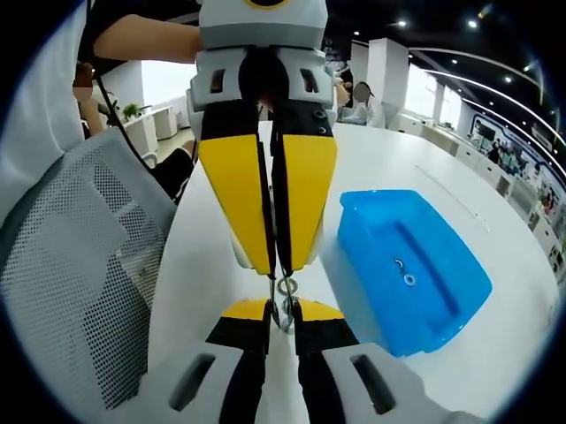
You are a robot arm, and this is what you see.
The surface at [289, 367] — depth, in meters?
about 0.105 meters
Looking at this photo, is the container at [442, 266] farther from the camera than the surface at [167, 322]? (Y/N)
Y
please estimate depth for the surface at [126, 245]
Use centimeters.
about 17.2 centimeters
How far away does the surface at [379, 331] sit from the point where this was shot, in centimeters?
about 12.3 centimeters
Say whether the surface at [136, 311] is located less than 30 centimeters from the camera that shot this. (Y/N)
Y
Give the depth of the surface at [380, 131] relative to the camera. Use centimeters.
about 74.9 centimeters
